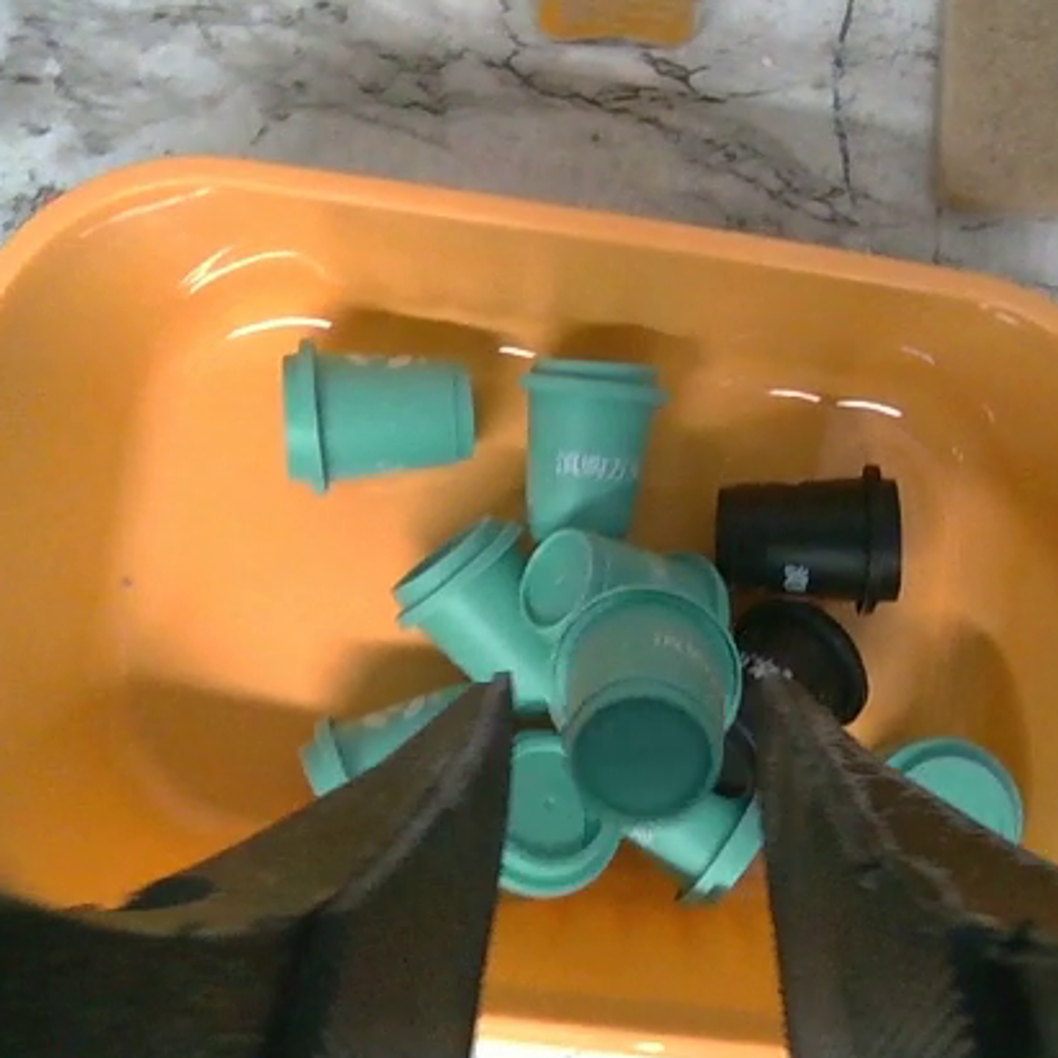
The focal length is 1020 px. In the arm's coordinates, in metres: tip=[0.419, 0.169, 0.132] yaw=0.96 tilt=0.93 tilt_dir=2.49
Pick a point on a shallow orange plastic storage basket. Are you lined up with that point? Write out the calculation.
Shallow orange plastic storage basket: pixel (142, 608)
Going straight down, the gripper lands at: (608, 678)
Error right in the picture ≈ -0.116 m
Error up in the picture ≈ 0.019 m
Picture right, in the arm's axes = (cos(yaw), sin(yaw)) = (cos(0.96), sin(0.96)) = (0.574, 0.819)
Picture up, in the arm's axes = (-sin(yaw), cos(yaw)) = (-0.819, 0.574)
Move = error right × picture right + error up × picture up = -0.116 × (0.574, 0.819) + 0.019 × (-0.819, 0.574) = (-0.082, -0.084) m
Goal = tip + move = (0.419, 0.169) + (-0.082, -0.084) = (0.337, 0.085) m
Distance to move = √((-0.082)² + (-0.084)²) = 0.117 m
Lined up (within 0.02 m)? 0.117 ≥ 0.02, so no
